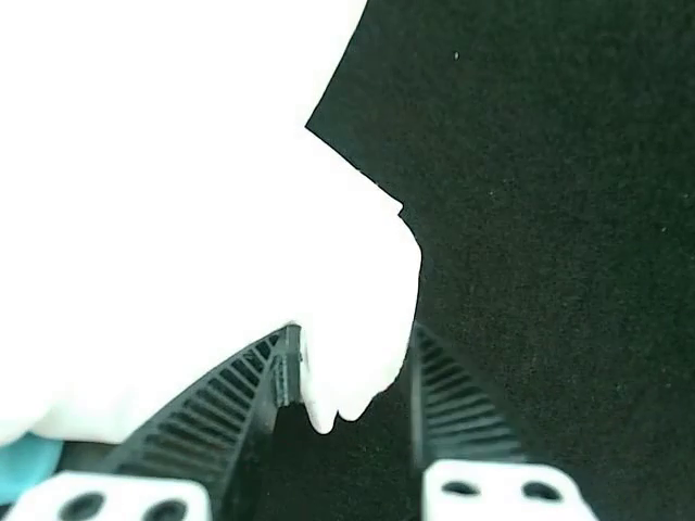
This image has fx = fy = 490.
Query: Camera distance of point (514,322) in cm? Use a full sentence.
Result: Measured from the camera, point (514,322) is 16.6 centimetres away.
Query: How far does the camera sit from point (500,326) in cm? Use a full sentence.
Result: Point (500,326) lies at roughly 16.6 centimetres from the camera.
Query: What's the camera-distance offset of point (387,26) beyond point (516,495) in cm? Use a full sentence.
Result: Measured from the camera, point (387,26) sits behind point (516,495) by 6.6 centimetres.
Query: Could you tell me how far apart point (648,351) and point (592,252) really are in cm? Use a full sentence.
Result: The Euclidean distance from point (648,351) to point (592,252) measures 4.3 centimetres.
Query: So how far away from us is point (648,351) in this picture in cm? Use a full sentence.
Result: In this image, the depth of point (648,351) is roughly 16.8 centimetres.
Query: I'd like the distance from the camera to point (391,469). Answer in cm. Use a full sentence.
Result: In camera coordinates, point (391,469) has a depth of 18.5 centimetres.
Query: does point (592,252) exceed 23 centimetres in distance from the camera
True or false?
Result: false
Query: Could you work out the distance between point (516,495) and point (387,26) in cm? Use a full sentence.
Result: Measured in 3D, the distance from point (516,495) to point (387,26) is 12.0 centimetres.
